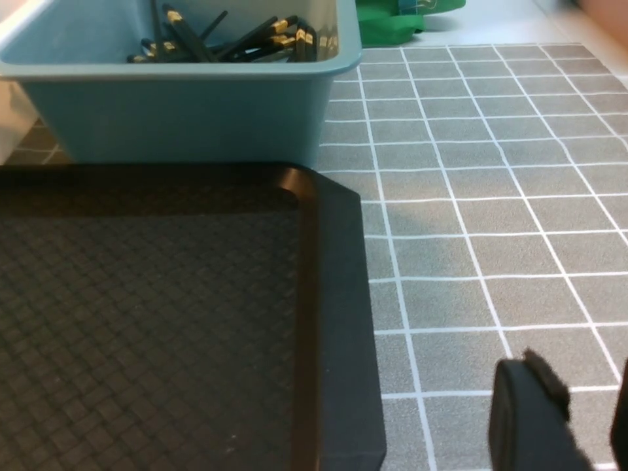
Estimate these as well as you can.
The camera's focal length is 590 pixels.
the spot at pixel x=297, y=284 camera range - 13.7 inches.
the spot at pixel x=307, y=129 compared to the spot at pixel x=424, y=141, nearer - The spot at pixel x=307, y=129.
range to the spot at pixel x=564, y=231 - 15.2 inches.
